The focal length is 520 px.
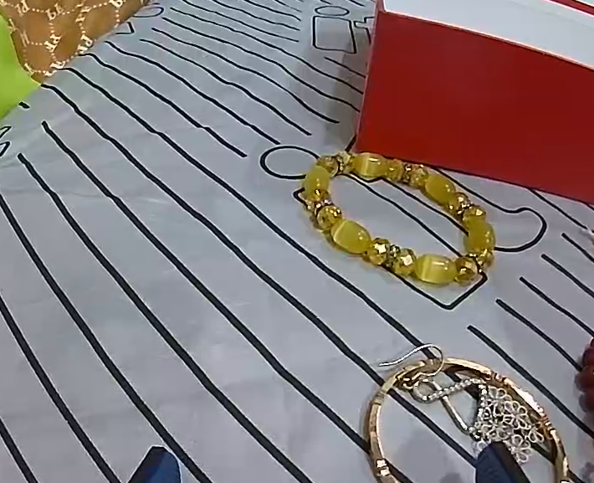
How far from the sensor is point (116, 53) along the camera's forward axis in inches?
11.58

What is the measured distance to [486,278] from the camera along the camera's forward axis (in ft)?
0.578

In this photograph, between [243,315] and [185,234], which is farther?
[185,234]

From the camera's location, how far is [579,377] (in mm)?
146

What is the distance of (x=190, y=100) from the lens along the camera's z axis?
0.249m

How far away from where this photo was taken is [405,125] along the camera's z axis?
212 millimetres

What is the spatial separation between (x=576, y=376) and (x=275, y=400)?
0.098m

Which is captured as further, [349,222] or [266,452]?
[349,222]

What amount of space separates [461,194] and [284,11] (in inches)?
9.76

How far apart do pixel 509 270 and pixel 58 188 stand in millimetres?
177

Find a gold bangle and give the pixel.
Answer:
(383, 465)

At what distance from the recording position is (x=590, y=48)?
324 mm

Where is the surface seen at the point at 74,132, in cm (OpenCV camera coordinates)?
(-10.4, -5.3, 22.1)

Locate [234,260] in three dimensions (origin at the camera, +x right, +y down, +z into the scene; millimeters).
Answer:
(-21, 6, 170)

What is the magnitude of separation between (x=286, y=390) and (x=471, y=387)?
55 mm

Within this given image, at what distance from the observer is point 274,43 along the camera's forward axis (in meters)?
0.314

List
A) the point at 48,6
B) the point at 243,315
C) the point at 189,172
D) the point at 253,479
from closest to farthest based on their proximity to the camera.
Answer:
the point at 253,479 → the point at 243,315 → the point at 189,172 → the point at 48,6

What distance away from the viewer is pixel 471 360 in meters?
0.149
